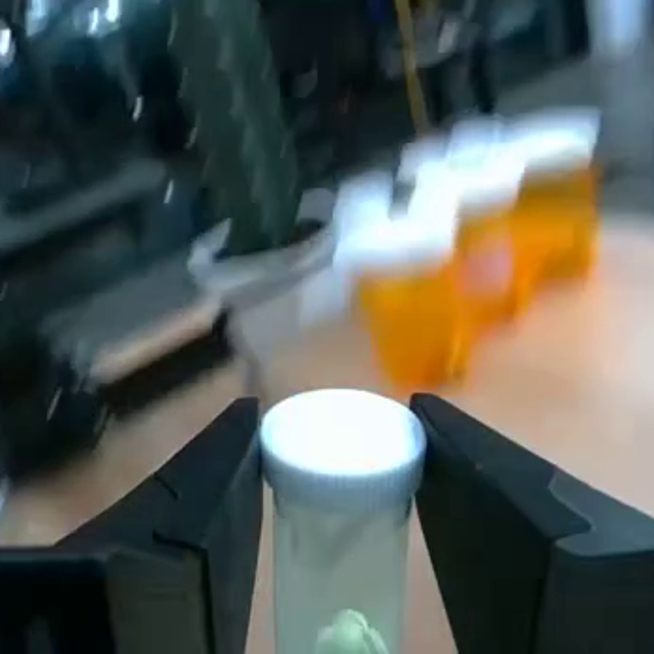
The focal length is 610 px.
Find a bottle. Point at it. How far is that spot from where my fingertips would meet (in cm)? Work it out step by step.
Where the fingertips would meet: at (343, 419), depth ≈ 10.9 cm
Bottle: at (341, 436), depth ≈ 9.7 cm
Ahead = object depth - fingertip depth = 9.7 - 10.9 = -1.2 cm
Right of the fingertips ≈ -0.2 cm
Down from the fingertips ≈ 0.1 cm
Straight-line distance = √(ahead² + right² + down²) = √((-1.2)² + (-0.2)² + 0.1²) = 1.2 cm
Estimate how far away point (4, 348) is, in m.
0.533
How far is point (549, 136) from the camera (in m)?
0.283
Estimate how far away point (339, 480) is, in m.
0.090
